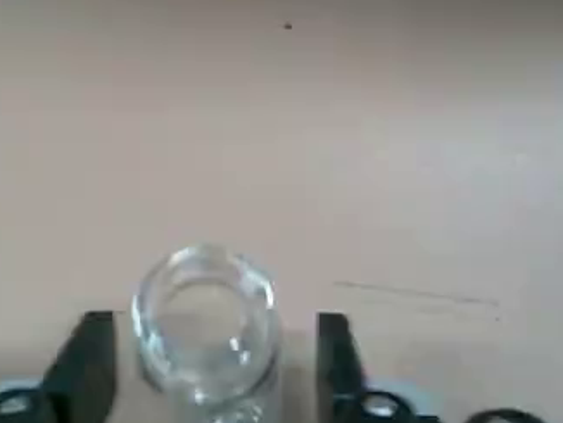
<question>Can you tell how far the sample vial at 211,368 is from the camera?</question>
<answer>Approximately 12.6 centimetres.</answer>
